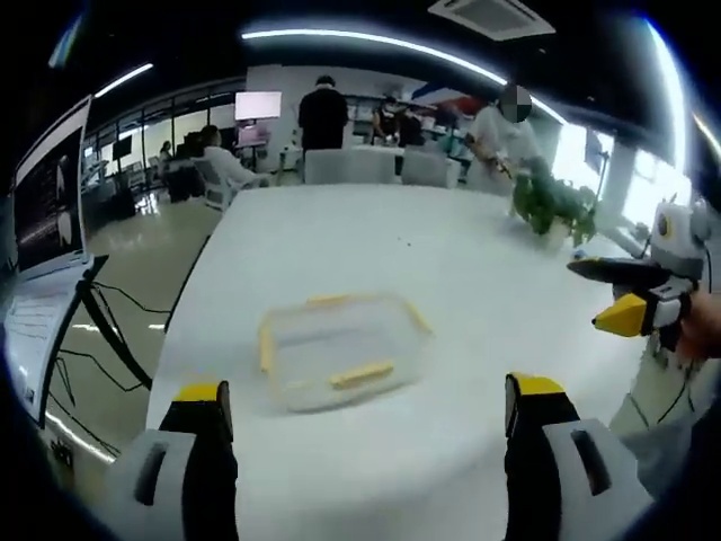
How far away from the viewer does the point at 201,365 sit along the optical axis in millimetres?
248

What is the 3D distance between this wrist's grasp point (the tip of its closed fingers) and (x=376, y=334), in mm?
219

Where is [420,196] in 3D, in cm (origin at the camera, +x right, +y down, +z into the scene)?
(22.6, -31.5, 97.7)

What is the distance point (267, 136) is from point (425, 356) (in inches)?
113.37

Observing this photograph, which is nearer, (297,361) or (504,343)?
(297,361)

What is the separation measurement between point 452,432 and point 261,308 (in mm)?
328

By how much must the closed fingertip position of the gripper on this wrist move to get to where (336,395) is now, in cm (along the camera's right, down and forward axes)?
(-3.5, 9.6, 12.7)

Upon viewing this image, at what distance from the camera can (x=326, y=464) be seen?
178 millimetres

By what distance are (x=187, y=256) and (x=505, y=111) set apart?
2.809 metres

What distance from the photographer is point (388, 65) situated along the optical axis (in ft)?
10.841

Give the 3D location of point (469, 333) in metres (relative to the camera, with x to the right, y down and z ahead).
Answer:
(0.162, 0.101, 0.351)

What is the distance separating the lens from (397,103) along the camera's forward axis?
3738mm

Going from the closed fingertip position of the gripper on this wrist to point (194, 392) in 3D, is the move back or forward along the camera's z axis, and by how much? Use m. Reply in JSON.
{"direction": "back", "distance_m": 0.051}

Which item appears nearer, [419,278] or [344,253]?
[419,278]

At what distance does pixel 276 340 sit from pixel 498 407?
0.316 m

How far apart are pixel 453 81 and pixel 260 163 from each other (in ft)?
13.895

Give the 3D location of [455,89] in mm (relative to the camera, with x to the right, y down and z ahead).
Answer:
(1905, -3919, 3838)

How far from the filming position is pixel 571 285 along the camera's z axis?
1.630 feet

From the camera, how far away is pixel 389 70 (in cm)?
342.4

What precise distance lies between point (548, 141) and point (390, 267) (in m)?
6.054

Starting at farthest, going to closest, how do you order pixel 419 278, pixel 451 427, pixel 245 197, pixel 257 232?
1. pixel 245 197
2. pixel 257 232
3. pixel 419 278
4. pixel 451 427

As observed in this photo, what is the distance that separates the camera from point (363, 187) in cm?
102.3

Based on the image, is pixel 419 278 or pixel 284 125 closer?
pixel 419 278

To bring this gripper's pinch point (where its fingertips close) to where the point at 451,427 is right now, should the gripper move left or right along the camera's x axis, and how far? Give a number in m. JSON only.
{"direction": "right", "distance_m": 0.099}

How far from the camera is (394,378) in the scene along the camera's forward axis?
10.95 inches

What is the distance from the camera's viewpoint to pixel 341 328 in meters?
0.343

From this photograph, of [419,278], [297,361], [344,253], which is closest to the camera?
[297,361]
